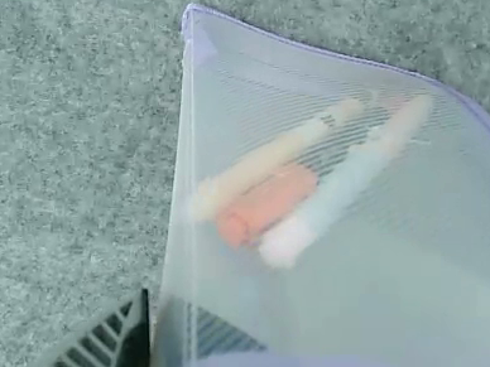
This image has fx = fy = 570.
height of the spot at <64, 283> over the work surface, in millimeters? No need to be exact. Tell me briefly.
Its height is 0 mm.
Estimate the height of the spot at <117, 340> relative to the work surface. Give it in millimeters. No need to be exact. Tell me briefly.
Its height is 148 mm.
